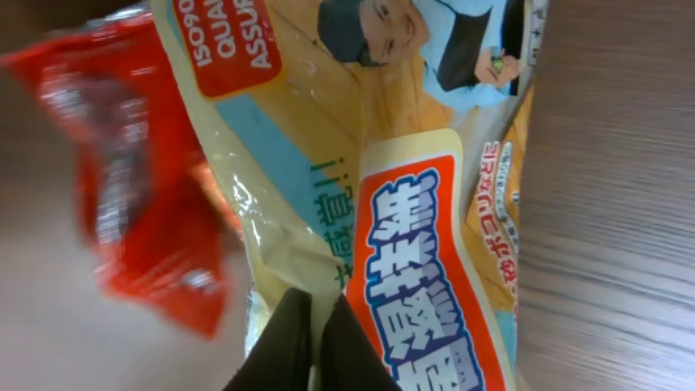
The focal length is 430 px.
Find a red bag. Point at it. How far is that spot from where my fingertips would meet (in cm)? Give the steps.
Where the fingertips would meet: pixel (312, 310), depth ≈ 9.5 cm
Red bag: pixel (96, 72), depth ≈ 17.6 cm
Ahead = object depth - fingertip depth = 17.6 - 9.5 = 8.1 cm
Right of the fingertips ≈ -9.0 cm
Down from the fingertips ≈ -6.9 cm
Total distance = sqrt(ahead^2 + right^2 + down^2) = sqrt(8.1^2 + (-9.0)^2 + (-6.9)^2) = 13.9 cm
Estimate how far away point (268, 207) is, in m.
0.093
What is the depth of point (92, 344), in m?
0.323
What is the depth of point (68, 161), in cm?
26.5
